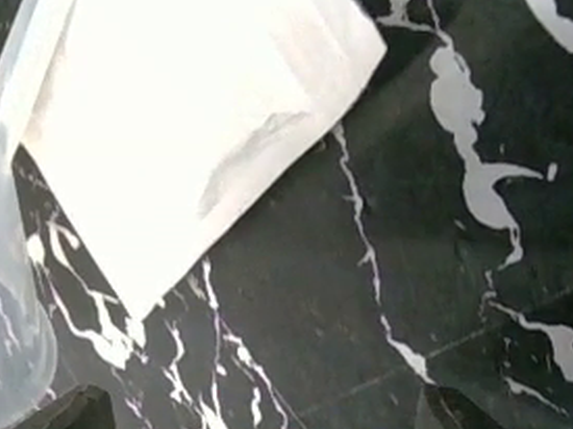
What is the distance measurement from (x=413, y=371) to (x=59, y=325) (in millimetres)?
109

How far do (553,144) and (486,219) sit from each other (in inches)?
0.69

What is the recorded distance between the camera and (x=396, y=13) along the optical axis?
132mm

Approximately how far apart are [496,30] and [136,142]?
0.07 m

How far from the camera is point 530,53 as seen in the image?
122 mm

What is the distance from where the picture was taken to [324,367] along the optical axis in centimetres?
17.8

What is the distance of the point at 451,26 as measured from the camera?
5.03 inches

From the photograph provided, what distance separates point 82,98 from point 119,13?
22mm

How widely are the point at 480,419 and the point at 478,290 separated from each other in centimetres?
2.9

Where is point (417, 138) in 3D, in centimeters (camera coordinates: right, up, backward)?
(2.0, 1.1, -13.9)

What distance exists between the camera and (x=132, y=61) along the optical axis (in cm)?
16.3

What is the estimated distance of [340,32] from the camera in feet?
0.43

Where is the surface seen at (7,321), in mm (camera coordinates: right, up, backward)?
(-63, -25, -204)

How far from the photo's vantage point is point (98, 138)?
0.18 m

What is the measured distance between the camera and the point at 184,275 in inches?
7.51

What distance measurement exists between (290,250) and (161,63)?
0.133 feet

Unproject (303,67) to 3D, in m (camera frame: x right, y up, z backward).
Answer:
(0.003, 0.022, -0.138)

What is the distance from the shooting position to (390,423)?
173mm
